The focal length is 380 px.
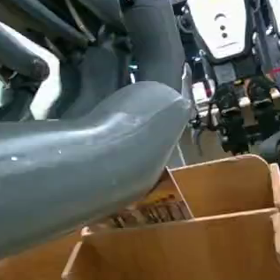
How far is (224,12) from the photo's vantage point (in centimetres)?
214.4

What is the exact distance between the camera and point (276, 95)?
222.9 centimetres

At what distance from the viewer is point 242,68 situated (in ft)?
7.215

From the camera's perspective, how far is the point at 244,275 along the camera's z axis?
16.8 cm

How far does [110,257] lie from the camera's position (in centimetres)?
18.3

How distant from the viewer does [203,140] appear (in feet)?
8.154

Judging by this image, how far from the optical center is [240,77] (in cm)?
221.9

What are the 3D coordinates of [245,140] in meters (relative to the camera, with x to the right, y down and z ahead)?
(0.651, -0.002, 2.343)

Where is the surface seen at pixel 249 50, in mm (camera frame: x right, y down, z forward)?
(628, -513, 2143)

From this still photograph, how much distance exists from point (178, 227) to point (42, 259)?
98 mm

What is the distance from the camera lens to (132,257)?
0.592ft

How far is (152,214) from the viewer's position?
17.4 cm

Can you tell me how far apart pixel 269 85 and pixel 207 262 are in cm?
220.9

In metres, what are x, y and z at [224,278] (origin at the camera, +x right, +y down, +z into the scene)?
(0.037, 0.062, 0.171)
